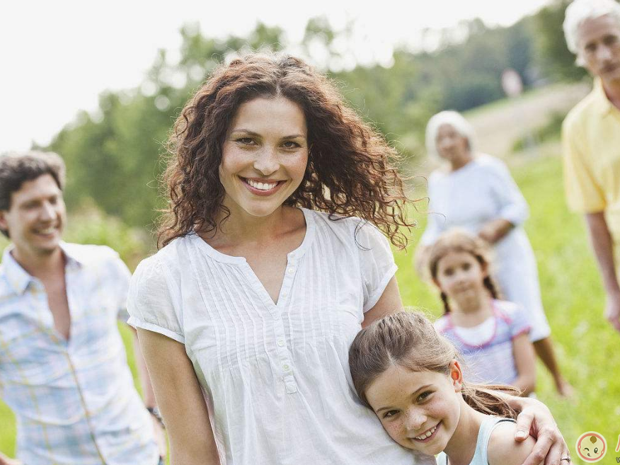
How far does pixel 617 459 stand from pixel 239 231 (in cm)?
306

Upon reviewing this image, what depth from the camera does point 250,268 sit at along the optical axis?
7.33 ft

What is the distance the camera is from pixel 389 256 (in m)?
2.43

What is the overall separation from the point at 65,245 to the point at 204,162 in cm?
180

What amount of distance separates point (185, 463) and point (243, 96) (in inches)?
44.8

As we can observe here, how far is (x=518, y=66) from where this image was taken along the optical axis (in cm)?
6191

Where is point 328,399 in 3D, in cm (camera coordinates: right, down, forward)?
(6, 49, 213)

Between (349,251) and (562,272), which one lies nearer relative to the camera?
(349,251)

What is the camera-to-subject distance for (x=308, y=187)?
2.62 m

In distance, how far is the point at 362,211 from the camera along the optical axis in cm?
256

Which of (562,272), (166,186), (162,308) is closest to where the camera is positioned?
(162,308)

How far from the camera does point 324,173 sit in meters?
2.58

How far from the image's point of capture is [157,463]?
141 inches

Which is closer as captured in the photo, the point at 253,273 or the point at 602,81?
the point at 253,273

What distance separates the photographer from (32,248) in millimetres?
3700

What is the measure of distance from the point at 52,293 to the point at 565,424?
3.62 metres

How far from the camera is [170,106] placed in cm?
3602

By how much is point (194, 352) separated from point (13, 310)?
1.72 meters

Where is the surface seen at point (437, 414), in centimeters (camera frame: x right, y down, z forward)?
(39, 56, 224)

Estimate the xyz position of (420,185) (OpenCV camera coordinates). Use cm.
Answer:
(45, -19, 293)

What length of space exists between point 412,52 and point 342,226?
48295mm

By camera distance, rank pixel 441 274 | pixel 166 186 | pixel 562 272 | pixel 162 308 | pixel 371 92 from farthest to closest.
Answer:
pixel 371 92 > pixel 562 272 > pixel 441 274 > pixel 166 186 > pixel 162 308

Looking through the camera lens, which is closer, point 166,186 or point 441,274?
point 166,186
